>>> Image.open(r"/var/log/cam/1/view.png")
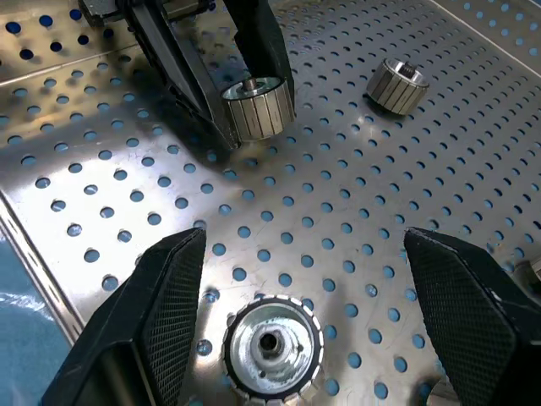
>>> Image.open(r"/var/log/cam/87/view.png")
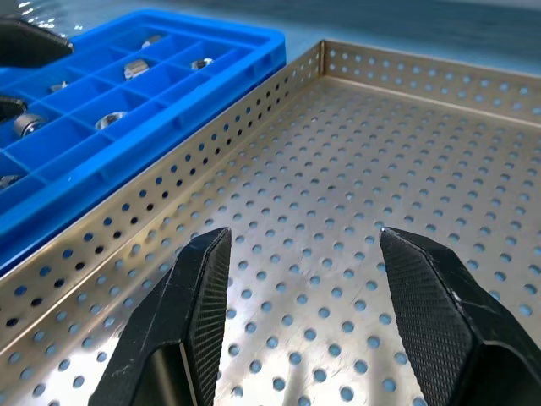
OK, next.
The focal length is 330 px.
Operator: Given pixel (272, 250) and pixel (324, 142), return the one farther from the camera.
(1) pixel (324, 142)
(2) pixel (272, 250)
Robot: 1
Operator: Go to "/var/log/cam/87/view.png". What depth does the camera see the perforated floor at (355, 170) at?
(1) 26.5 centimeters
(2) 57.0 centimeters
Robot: 1
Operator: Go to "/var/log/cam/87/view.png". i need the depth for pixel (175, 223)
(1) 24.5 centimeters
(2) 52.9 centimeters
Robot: 1
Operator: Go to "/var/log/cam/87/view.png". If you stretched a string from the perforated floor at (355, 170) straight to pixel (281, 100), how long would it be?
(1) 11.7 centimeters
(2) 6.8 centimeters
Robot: 1
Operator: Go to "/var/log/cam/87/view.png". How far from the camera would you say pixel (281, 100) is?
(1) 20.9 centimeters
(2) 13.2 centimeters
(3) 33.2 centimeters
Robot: 3
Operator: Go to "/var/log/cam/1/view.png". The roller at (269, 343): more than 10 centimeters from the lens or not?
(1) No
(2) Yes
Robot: 2
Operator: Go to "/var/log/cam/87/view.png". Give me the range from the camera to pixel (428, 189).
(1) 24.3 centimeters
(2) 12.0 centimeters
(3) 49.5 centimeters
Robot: 1
